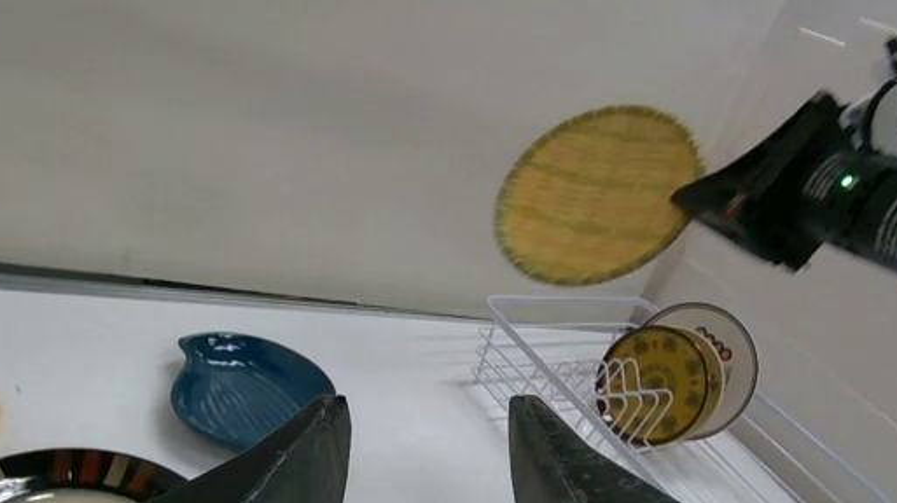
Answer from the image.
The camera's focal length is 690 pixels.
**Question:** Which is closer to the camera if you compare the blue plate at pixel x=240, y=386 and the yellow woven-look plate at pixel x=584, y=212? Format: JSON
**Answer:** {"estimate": "yellow woven-look plate"}

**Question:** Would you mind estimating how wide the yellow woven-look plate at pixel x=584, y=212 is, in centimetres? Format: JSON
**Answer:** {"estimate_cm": 17.1}

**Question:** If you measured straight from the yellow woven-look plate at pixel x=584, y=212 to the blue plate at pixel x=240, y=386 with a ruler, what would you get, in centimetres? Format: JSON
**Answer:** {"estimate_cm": 36.2}

